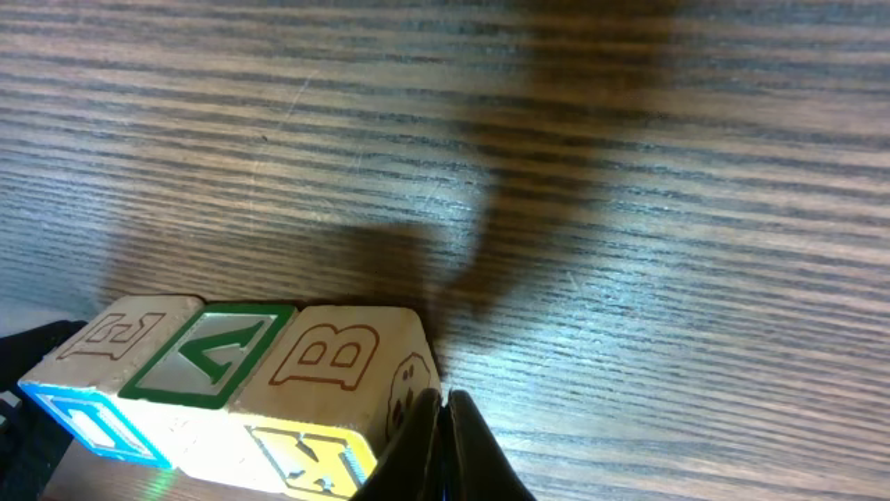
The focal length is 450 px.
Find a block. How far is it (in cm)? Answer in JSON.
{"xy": [75, 380], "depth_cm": 9.9}
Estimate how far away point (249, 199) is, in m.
0.094
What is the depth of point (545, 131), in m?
0.071
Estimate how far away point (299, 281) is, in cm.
10.5
